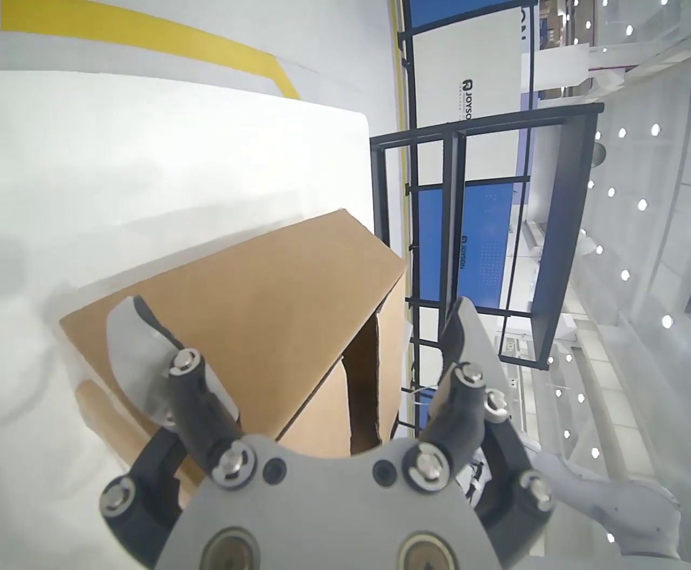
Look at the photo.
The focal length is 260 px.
Please report the distance between the lens and the spot at pixel (80, 384). Measure in millimetres. A rough figure will do. Leave out the unit. Answer: 174
The spot at pixel (576, 165) is how far from the spot at pixel (573, 99)? Measure in millimetres. A rough figure will do. Leave out the unit. Answer: 4641
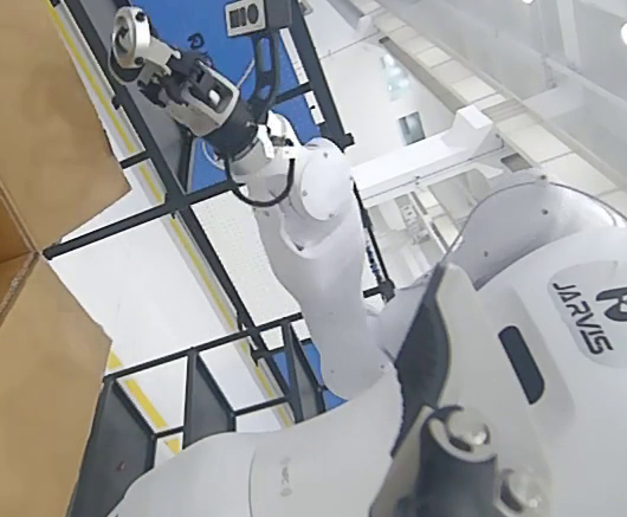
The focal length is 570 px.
Please report the distance between the lens and the spot at pixel (380, 117). Measure in millimetres. A rough figure will do. Leave out the unit. Answer: 6721
The spot at pixel (28, 293) is how far from the spot at pixel (291, 508)? Measure in millimetres. A rough figure will do. Leave out the unit. Answer: 299
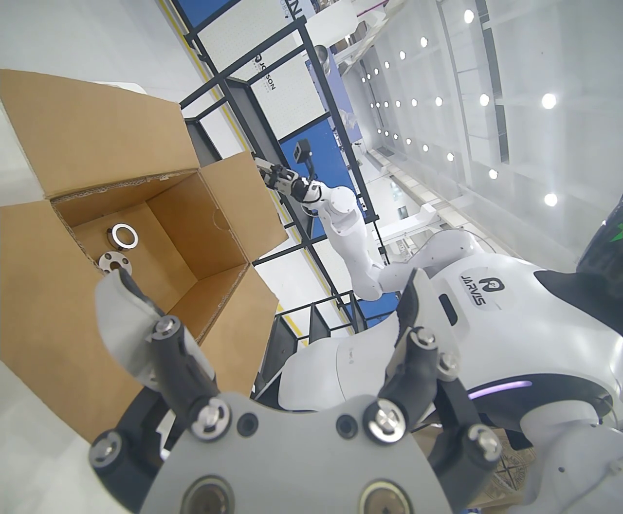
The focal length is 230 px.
Please report the distance between the lens and the spot at pixel (453, 43). Measure in millimetres. A rough figure will do. Leave out the unit. Answer: 3882
The spot at pixel (500, 164) is how far from the spot at pixel (514, 289)? Measure in millimetres. A rough figure will do. Leave out the unit. Answer: 5708
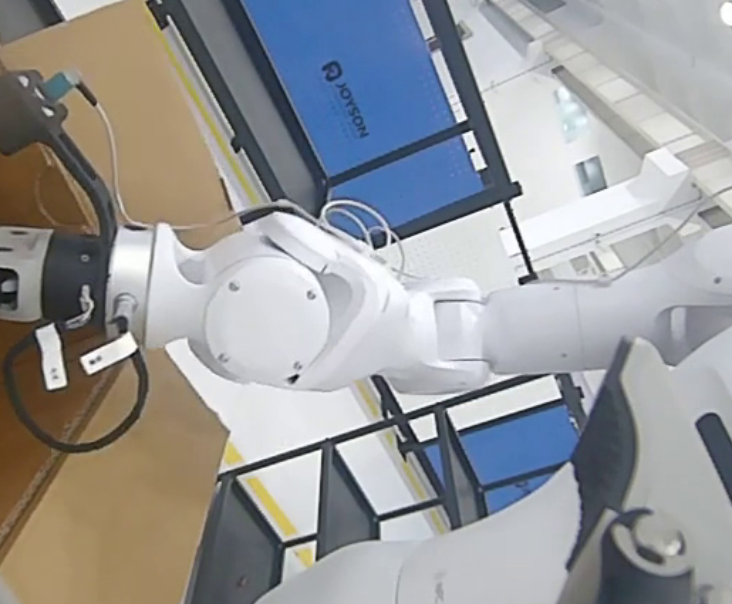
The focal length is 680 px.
Please report the distance between the lens and the spot at pixel (101, 500). Measure in millimetres. A rough figure will do. Leave out the unit. Answer: 391
The spot at pixel (658, 216) is how far from the spot at pixel (112, 350)? Measure in millimetres. A rough figure will do. Leave out the unit. Answer: 6260
